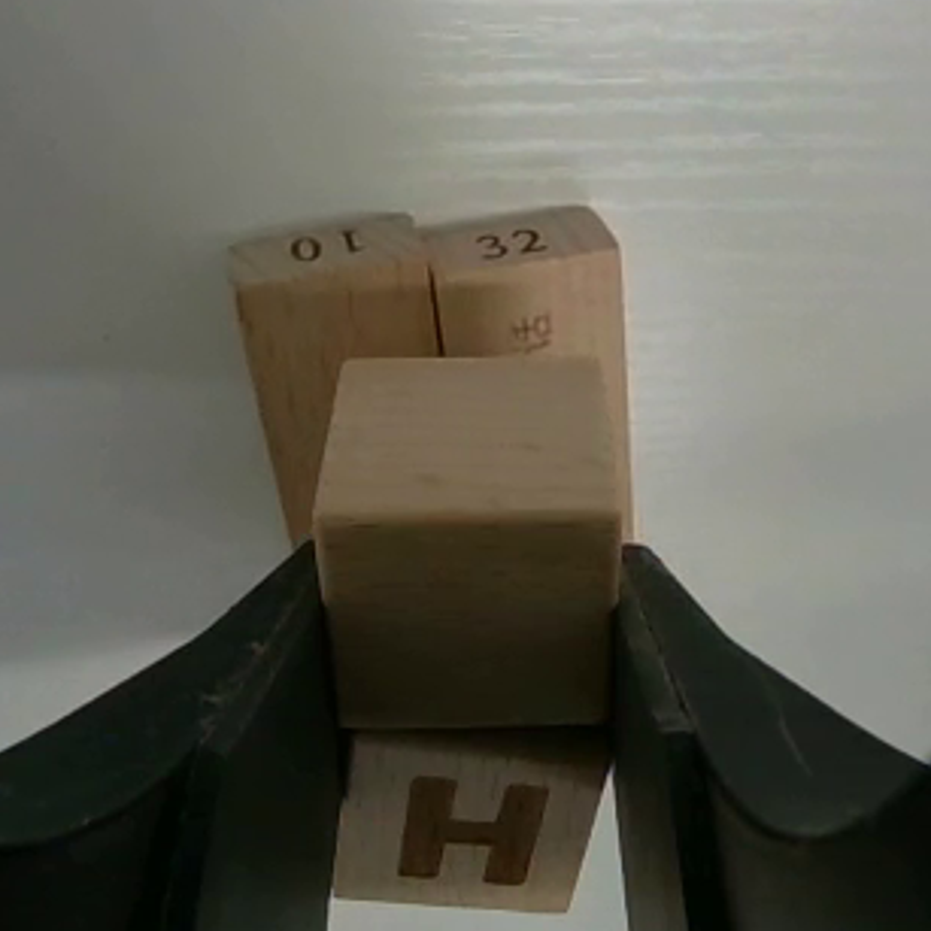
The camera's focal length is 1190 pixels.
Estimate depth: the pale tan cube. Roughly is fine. roughly 4 inches
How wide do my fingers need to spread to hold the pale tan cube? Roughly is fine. roughly 1 inch
